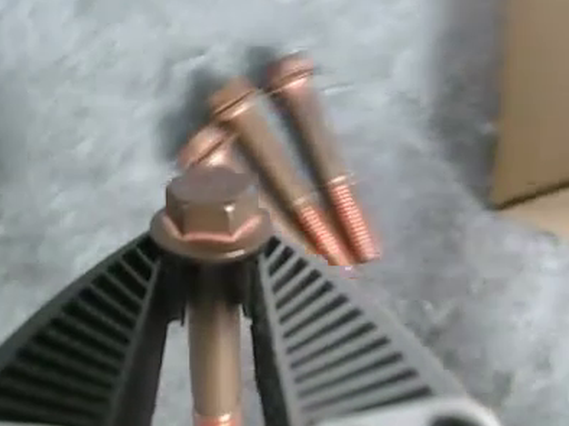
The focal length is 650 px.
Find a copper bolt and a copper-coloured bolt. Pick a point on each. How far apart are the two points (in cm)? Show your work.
Copper bolt: at (233, 103), depth ≈ 21.5 cm
Copper-coloured bolt: at (290, 72), depth ≈ 22.6 cm
Offset in the image plane ≈ 2.3 cm
Depth offset = 22.6 - 21.5 = 1.1 cm
Total distance = sqrt(offset in the image plane^2 + depth offset^2) = sqrt(2.3^2 + 1.1^2) = 2.5 cm
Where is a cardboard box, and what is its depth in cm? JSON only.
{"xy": [555, 171], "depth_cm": 22.3}
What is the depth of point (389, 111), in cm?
25.1
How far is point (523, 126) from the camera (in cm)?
24.8
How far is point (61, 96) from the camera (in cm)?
21.1
